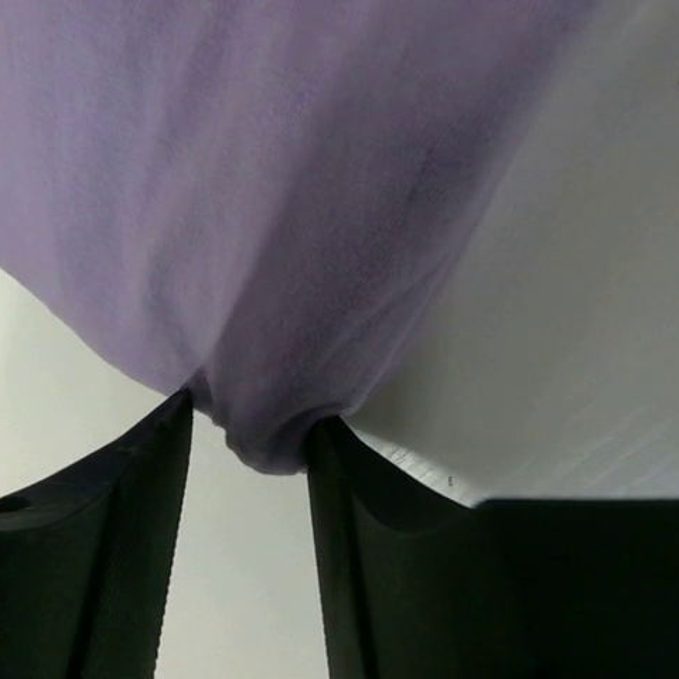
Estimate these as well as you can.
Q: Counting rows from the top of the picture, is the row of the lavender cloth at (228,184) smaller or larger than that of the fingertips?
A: The row number is smaller for the lavender cloth at (228,184).
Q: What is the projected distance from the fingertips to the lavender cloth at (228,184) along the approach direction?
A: Roughly 28 millimeters ahead of the tips.
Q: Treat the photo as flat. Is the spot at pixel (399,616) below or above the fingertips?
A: The spot at pixel (399,616) appears below the fingertips in the photo.
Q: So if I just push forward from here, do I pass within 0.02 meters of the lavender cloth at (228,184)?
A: No.
